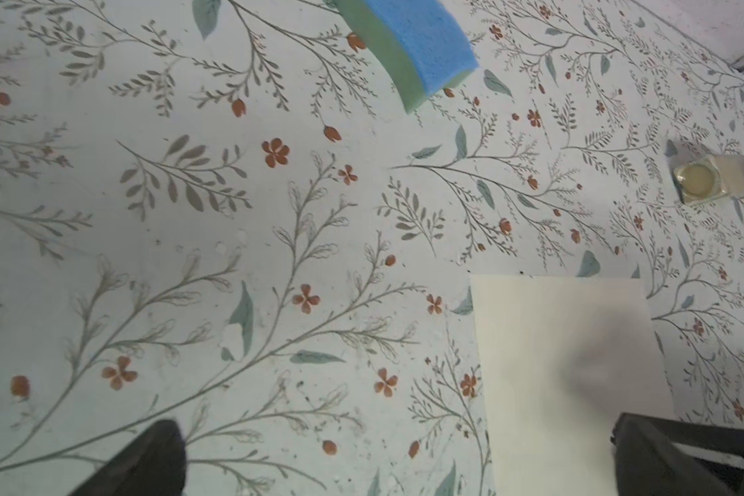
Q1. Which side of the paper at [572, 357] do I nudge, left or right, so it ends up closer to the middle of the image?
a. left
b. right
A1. b

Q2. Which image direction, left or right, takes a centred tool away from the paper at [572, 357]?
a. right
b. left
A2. b

